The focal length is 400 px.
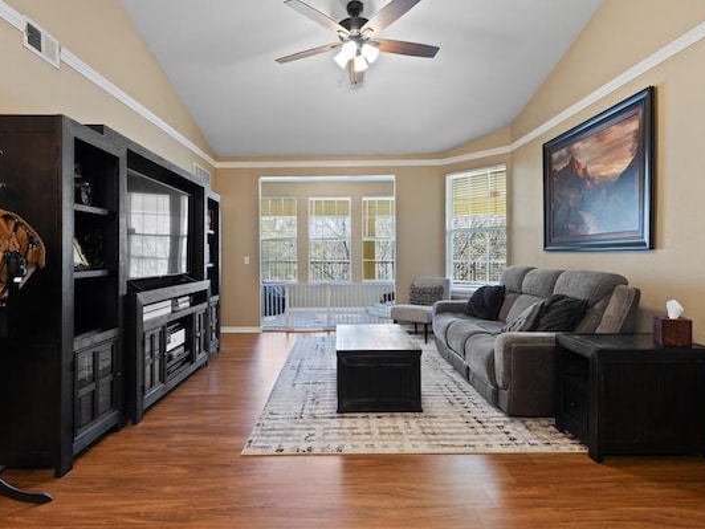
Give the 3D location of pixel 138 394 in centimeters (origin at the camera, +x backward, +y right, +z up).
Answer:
(-289, -158, -95)

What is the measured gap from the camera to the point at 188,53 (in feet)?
13.6

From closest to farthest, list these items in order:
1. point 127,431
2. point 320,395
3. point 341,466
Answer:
point 341,466 < point 127,431 < point 320,395

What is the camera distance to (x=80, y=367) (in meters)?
2.33

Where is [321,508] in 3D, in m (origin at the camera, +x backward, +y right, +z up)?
(-1.93, -0.15, -1.17)

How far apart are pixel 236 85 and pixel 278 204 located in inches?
139

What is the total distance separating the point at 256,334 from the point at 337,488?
4325mm

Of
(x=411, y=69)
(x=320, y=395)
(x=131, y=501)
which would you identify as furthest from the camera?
(x=411, y=69)

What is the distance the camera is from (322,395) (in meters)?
3.44

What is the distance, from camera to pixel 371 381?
3.14 m

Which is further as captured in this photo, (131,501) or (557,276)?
(557,276)

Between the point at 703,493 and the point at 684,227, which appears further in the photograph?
the point at 684,227

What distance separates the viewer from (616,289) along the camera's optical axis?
3.13m

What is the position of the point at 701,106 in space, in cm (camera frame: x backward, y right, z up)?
(-279, 235, 106)

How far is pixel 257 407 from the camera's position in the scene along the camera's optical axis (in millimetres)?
3203

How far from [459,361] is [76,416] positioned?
10.4ft

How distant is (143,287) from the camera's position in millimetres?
3513

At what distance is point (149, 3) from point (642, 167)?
4.43 meters

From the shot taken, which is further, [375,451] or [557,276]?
[557,276]

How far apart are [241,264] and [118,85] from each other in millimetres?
3257

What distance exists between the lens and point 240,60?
13.9 feet

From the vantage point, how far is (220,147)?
6083 millimetres

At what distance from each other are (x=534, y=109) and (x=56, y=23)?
4891 millimetres
